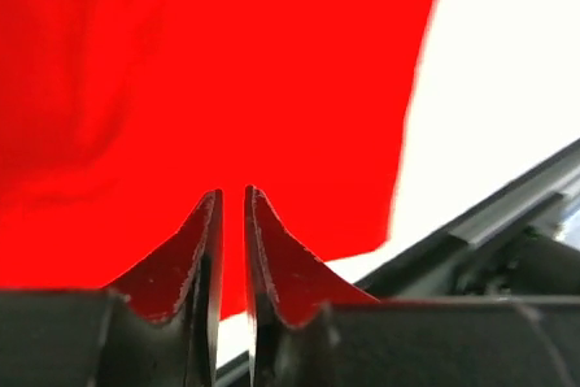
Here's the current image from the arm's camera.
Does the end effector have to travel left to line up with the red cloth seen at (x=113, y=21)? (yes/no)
Yes.
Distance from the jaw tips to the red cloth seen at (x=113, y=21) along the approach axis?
Approx. 5 centimeters.
